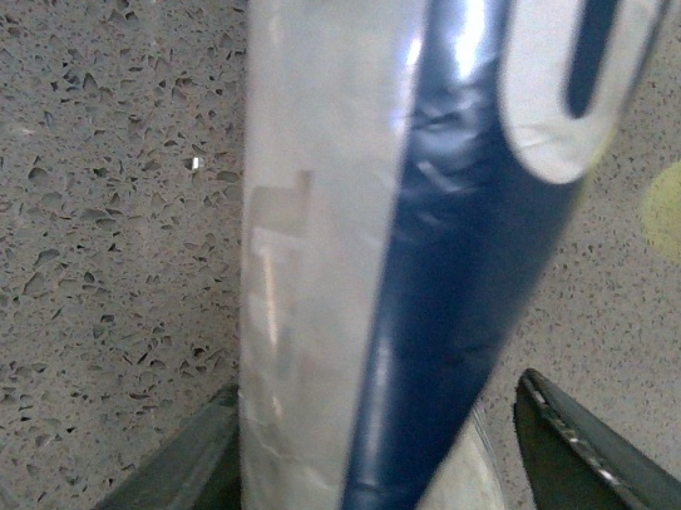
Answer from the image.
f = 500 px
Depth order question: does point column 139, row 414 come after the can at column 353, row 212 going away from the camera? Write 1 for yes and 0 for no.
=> 1
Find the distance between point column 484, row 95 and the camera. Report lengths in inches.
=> 2.6 inches
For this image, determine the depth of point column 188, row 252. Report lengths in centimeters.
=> 11.0 centimeters
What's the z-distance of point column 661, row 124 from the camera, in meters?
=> 0.205 meters
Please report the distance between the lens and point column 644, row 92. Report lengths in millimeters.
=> 197 millimeters
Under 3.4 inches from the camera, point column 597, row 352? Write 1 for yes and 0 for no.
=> 0
